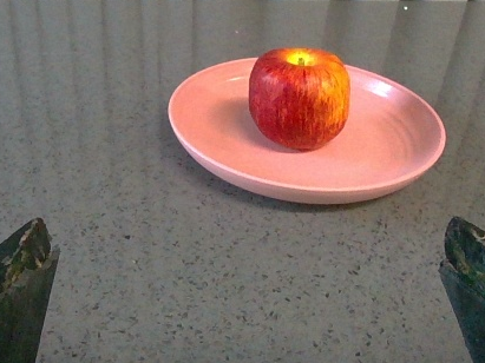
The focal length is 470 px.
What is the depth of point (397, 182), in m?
0.266
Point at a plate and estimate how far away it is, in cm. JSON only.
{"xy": [392, 137], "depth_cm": 34.1}
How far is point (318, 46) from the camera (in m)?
0.544
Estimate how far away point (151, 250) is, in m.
0.254
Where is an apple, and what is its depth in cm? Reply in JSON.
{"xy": [297, 84], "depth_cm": 29.6}
